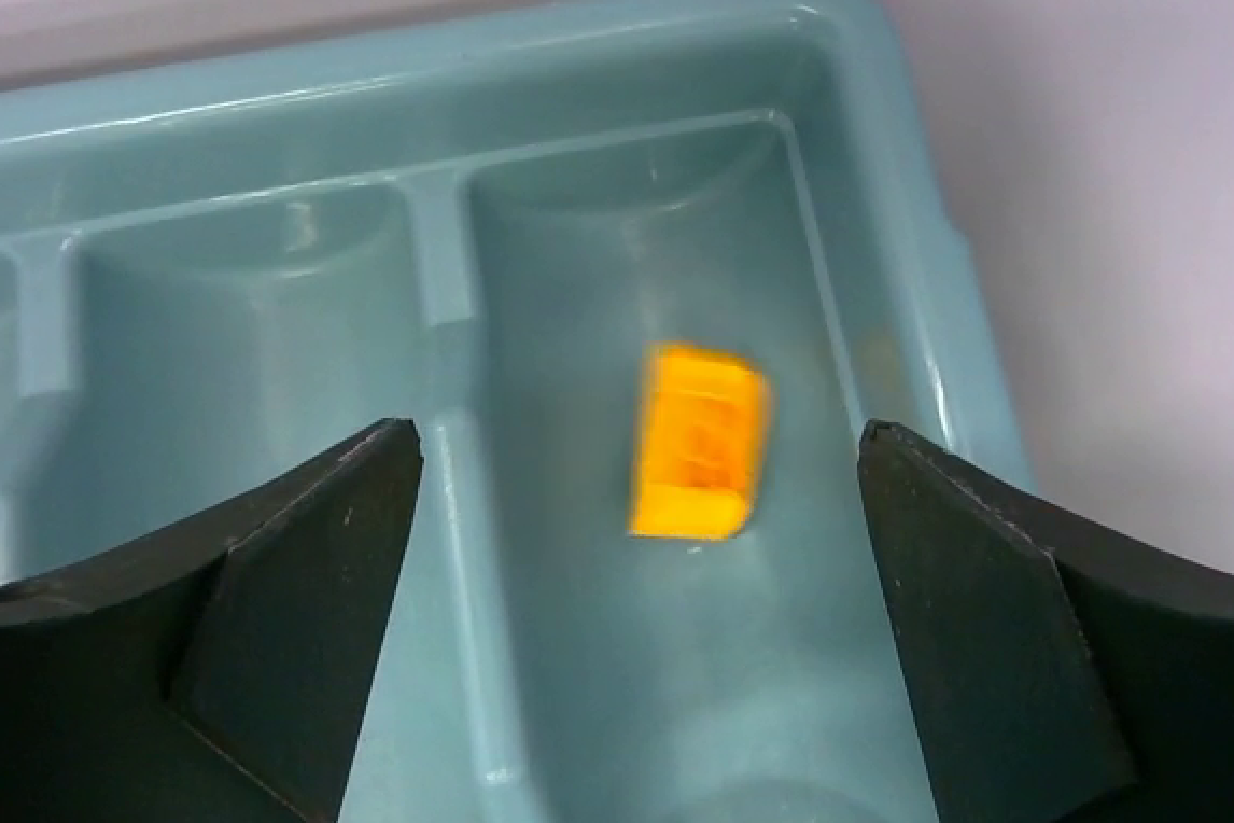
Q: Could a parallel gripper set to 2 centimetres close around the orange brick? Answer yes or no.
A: no
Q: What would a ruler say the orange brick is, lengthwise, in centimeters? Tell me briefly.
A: Approximately 6.2 centimetres.
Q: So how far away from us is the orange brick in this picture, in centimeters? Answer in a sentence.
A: I'd estimate 27.3 centimetres.
